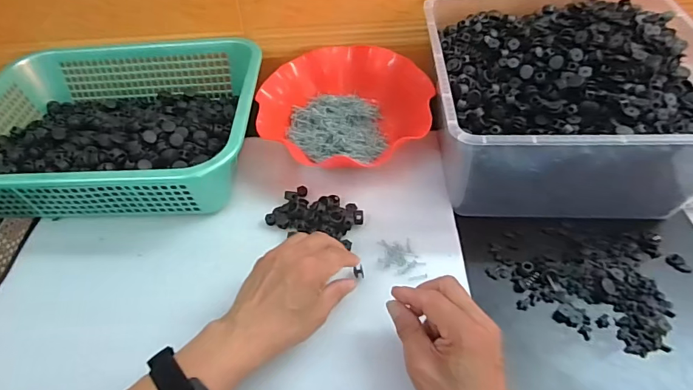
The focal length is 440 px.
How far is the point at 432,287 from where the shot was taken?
395 mm

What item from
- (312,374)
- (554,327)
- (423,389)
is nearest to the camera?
(423,389)

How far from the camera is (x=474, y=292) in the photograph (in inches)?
18.68

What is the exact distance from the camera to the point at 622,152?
45.4cm

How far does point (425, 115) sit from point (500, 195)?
0.436 feet

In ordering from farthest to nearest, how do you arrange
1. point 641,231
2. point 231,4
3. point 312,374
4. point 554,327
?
point 231,4 > point 641,231 > point 554,327 > point 312,374

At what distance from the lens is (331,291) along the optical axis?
424 millimetres

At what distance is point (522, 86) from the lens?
1.843 ft

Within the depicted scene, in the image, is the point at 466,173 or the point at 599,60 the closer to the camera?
the point at 466,173

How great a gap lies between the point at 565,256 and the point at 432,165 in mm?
182

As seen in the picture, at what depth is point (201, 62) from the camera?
0.67 meters

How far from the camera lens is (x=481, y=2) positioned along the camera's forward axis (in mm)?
638

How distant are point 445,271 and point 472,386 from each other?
154 mm

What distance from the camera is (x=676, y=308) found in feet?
1.53

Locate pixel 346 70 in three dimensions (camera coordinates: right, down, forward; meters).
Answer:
(-0.003, -0.183, 0.657)

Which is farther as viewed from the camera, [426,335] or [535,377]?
[535,377]

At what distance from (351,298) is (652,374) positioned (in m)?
0.28

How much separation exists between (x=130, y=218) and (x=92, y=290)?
0.318 feet

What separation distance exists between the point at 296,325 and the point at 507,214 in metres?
0.29

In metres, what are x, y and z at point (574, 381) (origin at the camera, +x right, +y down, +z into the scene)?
(0.204, 0.170, 0.425)

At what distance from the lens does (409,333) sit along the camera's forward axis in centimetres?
38.4

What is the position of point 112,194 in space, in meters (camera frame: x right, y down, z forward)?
(-0.275, 0.000, 0.492)

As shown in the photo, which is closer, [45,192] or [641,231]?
[45,192]
